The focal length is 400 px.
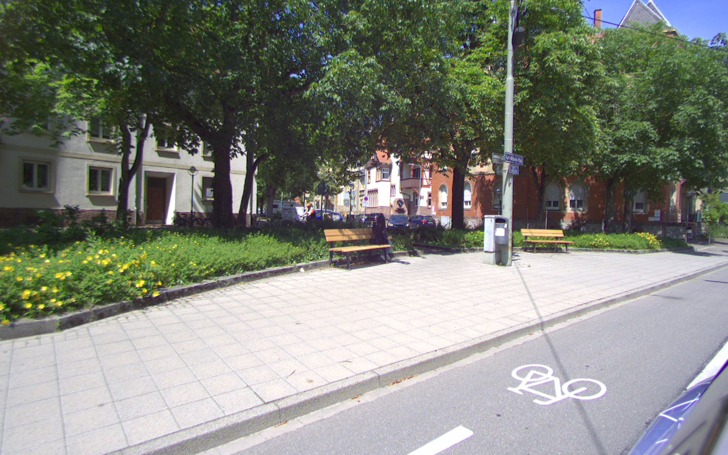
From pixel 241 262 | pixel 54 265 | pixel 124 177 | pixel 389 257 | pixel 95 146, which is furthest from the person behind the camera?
pixel 95 146

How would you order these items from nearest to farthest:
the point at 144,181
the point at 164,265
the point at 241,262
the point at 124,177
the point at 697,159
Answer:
the point at 164,265 < the point at 241,262 < the point at 697,159 < the point at 124,177 < the point at 144,181

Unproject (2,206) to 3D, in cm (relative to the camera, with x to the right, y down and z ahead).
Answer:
(-1795, -101, 1919)

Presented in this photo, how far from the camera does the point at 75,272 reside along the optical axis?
4582mm

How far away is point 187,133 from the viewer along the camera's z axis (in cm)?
1201

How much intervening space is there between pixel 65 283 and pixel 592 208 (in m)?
39.0

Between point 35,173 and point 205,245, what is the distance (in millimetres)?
19366

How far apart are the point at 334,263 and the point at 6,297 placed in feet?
19.4

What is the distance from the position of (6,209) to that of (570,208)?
1567 inches

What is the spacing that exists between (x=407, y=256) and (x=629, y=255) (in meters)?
9.38

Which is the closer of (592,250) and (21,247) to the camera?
(21,247)

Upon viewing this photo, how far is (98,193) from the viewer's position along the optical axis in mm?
22717

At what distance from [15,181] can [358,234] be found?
19633 millimetres

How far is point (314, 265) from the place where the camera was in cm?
860

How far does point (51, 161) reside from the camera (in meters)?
20.8

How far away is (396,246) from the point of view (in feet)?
38.7

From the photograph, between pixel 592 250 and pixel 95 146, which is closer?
pixel 592 250

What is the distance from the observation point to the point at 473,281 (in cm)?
806

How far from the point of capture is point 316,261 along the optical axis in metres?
8.71

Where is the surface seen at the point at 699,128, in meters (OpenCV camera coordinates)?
(15.31, -4.35, 18.38)

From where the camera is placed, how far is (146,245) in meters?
6.91

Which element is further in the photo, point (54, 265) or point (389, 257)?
point (389, 257)

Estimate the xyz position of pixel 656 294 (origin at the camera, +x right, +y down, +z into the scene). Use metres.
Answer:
(5.98, 1.32, 8.27)
